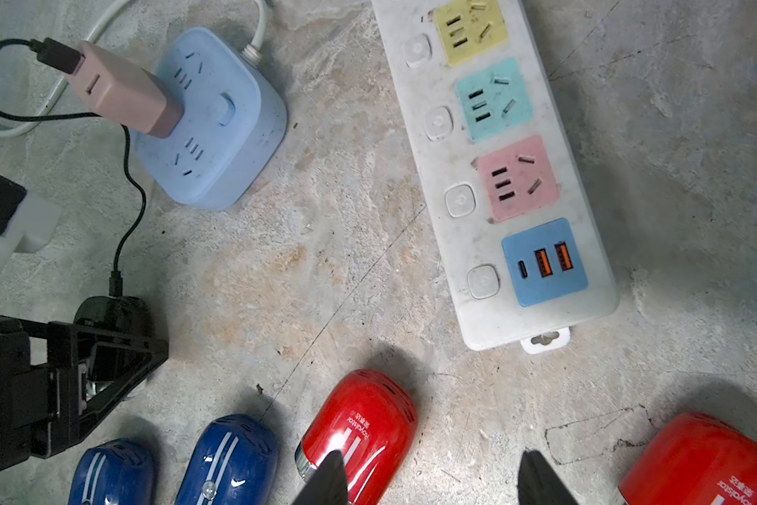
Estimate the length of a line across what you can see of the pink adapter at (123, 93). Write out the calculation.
Actual span: about 3.4 cm
Opposite edges: (111, 119), (137, 66)
Apparent span = sqrt((137 - 111)^2 + (119 - 66)^2) = 59 px
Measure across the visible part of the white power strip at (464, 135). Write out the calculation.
Actual span: about 7.8 cm
Opposite edges: (411, 151), (558, 110)
Apparent span = sqrt((558 - 411)^2 + (151 - 110)^2) = 153 px
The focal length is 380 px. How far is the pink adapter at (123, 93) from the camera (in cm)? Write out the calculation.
Depth = focal length * actual span / apparent span = 380 * 3.4 / 59 = 21.9 cm
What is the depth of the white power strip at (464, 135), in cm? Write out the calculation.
Depth = focal length * actual span / apparent span = 380 * 7.8 / 153 = 19.4 cm
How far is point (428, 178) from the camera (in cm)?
20.5
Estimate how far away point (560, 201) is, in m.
0.19
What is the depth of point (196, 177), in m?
0.25
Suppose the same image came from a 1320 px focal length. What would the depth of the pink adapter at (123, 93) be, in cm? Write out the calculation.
Depth = focal length * actual span / apparent span = 1320 * 3.4 / 59 = 76.1 cm
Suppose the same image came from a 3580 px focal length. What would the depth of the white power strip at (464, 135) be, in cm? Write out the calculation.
Depth = focal length * actual span / apparent span = 3580 * 7.8 / 153 = 182.5 cm
